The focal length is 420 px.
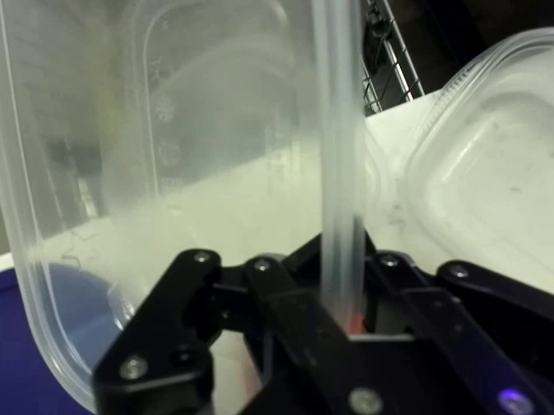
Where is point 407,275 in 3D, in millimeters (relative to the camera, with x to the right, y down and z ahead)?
(37, 19, 123)

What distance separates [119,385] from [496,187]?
0.952ft

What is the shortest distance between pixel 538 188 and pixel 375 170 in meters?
0.11

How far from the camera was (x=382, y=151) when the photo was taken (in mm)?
311

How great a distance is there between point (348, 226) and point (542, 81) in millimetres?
247

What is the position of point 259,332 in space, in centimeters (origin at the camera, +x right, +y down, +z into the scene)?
(-0.5, 3.4, 11.5)

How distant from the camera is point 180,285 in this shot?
11.3 centimetres

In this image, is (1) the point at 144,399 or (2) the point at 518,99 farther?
(2) the point at 518,99

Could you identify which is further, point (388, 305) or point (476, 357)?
point (388, 305)

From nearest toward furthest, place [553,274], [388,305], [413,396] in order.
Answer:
[413,396] → [388,305] → [553,274]

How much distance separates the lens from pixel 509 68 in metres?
0.30

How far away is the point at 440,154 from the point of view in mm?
305

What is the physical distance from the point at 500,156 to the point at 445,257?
0.08 meters

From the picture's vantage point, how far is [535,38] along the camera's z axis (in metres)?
0.26

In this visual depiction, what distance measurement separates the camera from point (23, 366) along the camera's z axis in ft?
1.09

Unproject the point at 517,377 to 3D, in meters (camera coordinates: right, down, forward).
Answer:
(0.041, 0.029, 0.075)

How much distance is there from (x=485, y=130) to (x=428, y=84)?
98.6 centimetres

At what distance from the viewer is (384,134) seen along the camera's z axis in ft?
1.02

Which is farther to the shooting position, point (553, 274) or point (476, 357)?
point (553, 274)

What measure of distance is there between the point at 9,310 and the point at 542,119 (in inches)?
16.80

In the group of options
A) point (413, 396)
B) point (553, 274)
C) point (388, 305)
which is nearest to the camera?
point (413, 396)

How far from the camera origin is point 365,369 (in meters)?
0.08

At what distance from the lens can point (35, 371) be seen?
0.33m
